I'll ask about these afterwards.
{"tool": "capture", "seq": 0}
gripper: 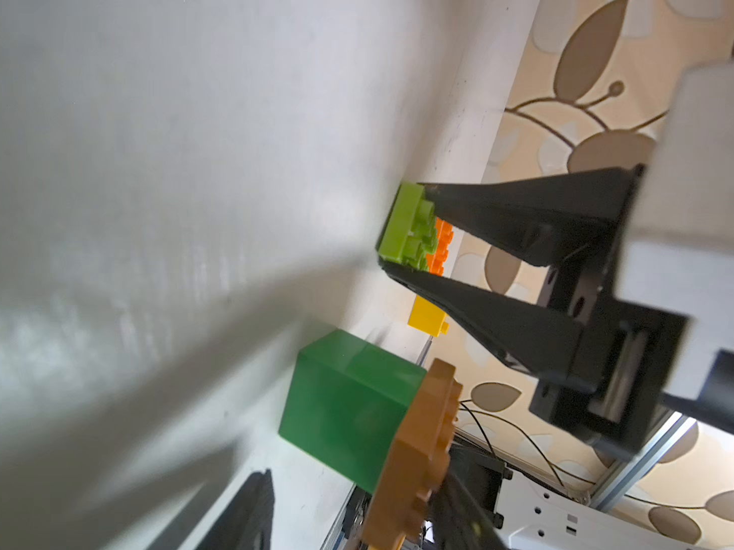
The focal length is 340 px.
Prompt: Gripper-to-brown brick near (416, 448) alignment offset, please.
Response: 1.4 cm to the right, 2.5 cm up.

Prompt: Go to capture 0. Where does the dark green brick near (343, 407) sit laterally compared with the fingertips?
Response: 0.4 cm to the left.

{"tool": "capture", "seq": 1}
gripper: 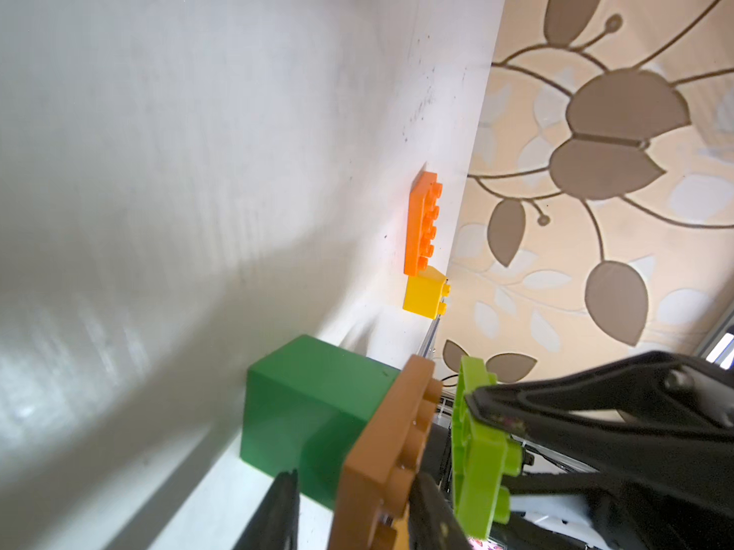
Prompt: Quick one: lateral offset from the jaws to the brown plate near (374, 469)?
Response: 0.4 cm to the right.

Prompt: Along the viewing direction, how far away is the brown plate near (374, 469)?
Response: 7.1 cm.

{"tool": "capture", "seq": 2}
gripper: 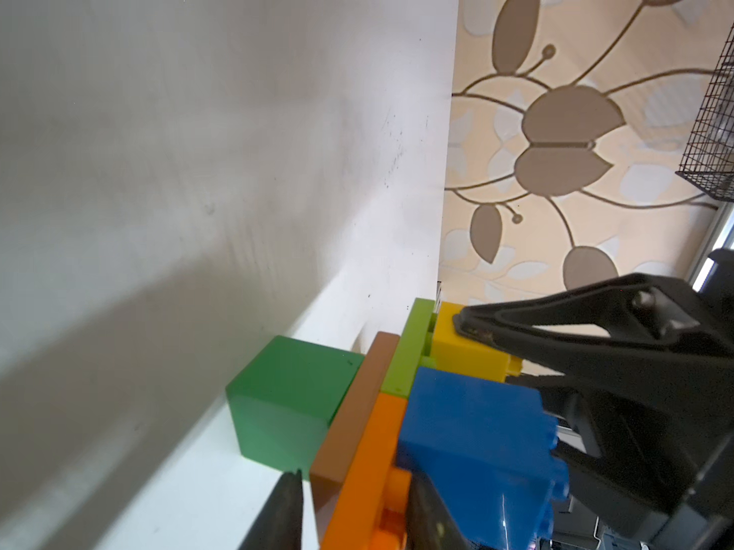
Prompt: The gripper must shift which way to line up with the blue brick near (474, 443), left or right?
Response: Right.

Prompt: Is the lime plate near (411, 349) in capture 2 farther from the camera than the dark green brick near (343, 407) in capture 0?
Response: Yes.

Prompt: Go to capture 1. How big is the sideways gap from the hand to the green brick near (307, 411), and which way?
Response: 1.3 cm to the left.

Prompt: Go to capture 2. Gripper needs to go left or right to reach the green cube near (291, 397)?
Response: Left.

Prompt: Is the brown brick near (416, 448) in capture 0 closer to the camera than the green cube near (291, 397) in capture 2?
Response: Yes.

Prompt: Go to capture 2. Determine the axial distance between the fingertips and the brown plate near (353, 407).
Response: 1.6 cm.

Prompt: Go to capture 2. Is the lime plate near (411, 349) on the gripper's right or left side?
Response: Right.

